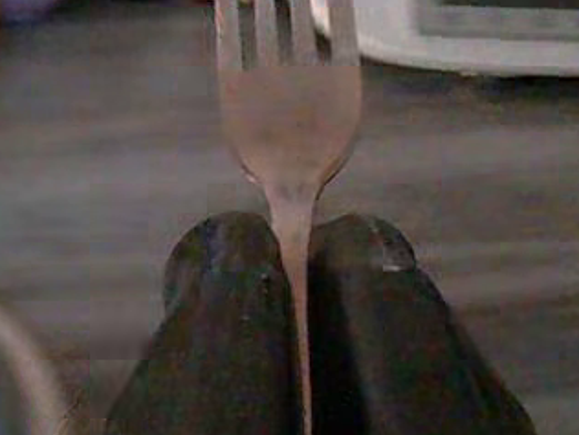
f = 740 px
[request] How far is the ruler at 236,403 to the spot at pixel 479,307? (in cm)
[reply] Not found.
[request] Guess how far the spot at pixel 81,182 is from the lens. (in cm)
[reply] 29.9
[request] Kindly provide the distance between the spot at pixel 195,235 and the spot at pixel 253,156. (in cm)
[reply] 1.9
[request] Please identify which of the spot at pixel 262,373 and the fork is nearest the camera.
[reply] spot at pixel 262,373
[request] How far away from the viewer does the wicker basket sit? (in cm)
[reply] No wicker basket in this image.
